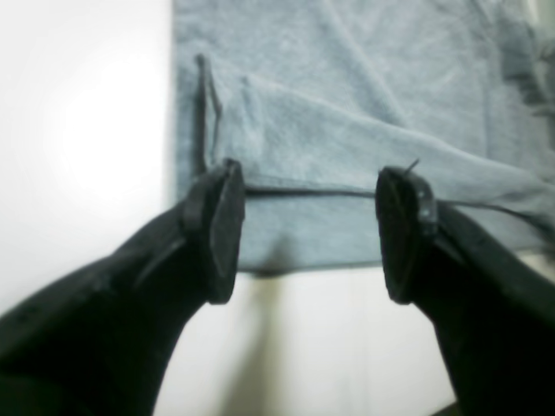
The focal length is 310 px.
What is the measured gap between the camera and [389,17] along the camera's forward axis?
24.4cm

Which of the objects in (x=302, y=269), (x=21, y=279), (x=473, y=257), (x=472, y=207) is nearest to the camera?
(x=473, y=257)

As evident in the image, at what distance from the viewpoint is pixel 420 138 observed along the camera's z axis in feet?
0.79

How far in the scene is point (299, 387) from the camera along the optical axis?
7.61 inches

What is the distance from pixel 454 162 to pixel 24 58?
0.940 feet

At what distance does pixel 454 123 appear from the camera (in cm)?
28.1

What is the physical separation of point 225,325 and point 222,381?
0.097 feet

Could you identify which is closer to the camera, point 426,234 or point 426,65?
point 426,234

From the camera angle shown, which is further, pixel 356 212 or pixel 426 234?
pixel 356 212

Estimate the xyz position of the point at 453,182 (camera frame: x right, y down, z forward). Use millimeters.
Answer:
(157, -22, 264)

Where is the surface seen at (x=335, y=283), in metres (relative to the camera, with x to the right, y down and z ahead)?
(0.039, 0.051, 0.208)

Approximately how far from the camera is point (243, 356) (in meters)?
0.18

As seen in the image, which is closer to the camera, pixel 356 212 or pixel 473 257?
pixel 473 257

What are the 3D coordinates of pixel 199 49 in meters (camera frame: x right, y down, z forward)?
(-0.040, -0.083, 0.171)

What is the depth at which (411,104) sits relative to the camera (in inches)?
9.85

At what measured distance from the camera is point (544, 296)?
1.96 inches

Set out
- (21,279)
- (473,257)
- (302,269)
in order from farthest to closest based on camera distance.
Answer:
(302,269), (21,279), (473,257)

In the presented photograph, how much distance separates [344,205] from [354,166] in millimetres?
28

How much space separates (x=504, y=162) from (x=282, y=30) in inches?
11.43

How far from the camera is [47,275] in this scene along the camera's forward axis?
0.14 meters

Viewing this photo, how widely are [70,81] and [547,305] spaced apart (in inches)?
7.18

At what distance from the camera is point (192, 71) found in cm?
16.9

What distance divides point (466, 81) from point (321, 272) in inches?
9.77
